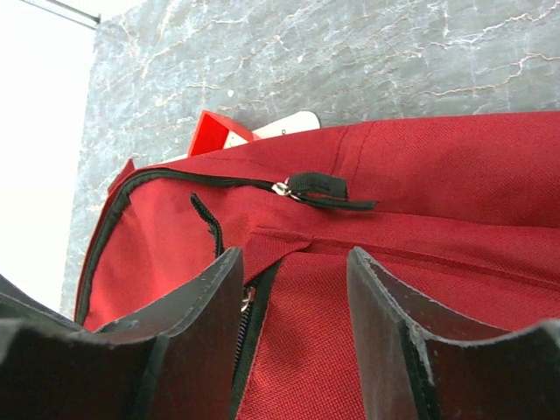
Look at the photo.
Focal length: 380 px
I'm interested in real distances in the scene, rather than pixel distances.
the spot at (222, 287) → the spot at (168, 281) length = 0.163 metres
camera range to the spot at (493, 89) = 0.213 metres
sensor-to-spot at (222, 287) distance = 0.105 metres
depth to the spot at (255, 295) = 0.168 metres
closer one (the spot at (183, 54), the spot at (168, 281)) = the spot at (168, 281)
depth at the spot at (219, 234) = 0.221 metres
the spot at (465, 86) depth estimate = 0.225 metres
